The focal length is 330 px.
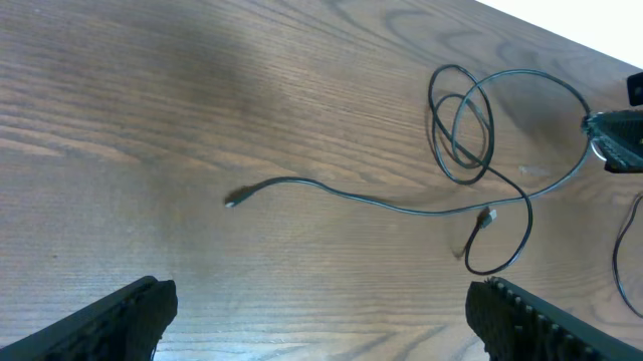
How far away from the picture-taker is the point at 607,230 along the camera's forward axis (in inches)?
24.00

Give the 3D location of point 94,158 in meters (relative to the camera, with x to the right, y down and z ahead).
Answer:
(-0.209, -0.020, 0.296)

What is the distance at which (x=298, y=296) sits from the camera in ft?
1.145

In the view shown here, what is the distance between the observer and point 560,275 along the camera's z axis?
0.531m

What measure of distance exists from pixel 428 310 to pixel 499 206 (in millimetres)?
207

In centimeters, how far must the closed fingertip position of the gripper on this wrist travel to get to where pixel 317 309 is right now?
28.0

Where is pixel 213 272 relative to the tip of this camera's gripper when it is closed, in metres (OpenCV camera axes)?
(-0.107, 0.056, 0.224)

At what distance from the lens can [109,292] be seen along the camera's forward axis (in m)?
0.281

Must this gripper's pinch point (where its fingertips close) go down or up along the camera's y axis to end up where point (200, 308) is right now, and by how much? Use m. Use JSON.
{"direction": "down", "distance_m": 0.087}

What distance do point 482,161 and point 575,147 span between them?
0.859ft

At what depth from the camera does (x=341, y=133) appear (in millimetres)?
408

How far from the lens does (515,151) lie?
541 mm

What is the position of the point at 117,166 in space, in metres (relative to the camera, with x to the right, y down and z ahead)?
(-0.193, -0.013, 0.302)

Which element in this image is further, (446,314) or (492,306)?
(446,314)

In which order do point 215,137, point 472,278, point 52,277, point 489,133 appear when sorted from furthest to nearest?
point 489,133 > point 472,278 > point 215,137 > point 52,277

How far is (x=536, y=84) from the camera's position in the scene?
60.0 cm

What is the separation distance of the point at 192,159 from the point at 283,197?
102 mm

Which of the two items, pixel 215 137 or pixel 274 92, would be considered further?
pixel 274 92

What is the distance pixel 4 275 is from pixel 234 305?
0.602ft

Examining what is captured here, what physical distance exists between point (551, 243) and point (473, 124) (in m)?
0.240

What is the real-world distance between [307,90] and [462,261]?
12.25 inches

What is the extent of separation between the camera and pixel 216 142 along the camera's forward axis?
343 mm

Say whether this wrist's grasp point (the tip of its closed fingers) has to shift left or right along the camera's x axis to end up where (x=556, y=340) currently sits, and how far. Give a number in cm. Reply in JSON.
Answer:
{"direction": "right", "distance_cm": 4.7}

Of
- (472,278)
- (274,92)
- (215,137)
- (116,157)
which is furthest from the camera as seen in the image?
(472,278)

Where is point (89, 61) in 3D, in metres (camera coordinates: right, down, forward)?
(-0.224, -0.114, 0.308)

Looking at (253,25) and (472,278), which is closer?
(253,25)

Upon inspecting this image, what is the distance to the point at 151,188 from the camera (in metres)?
0.310
